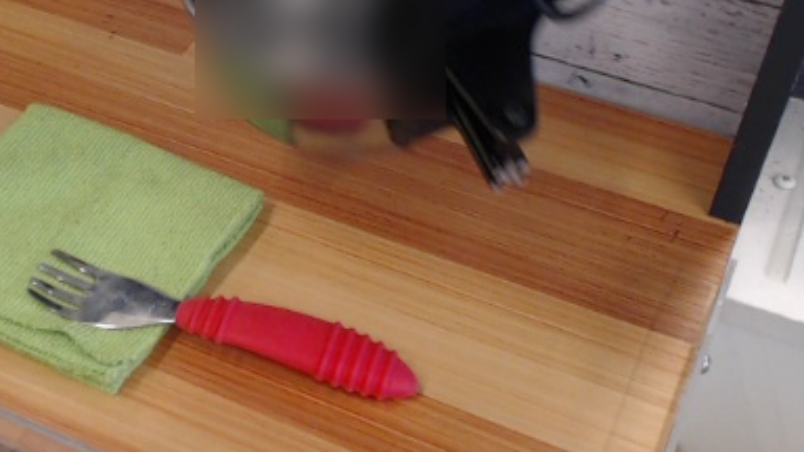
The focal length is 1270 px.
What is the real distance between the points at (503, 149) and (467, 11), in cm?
3.9
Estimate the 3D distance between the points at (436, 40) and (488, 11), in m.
0.02
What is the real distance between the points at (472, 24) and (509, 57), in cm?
1.5
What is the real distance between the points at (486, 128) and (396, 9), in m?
0.04
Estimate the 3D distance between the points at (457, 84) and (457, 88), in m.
0.02
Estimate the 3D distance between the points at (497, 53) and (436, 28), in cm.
1.8
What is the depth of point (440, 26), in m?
0.35
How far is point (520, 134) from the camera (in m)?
0.34
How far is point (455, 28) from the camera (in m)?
0.35
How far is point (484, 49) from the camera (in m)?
0.35
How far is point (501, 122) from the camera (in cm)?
33.8
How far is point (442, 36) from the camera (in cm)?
35.1
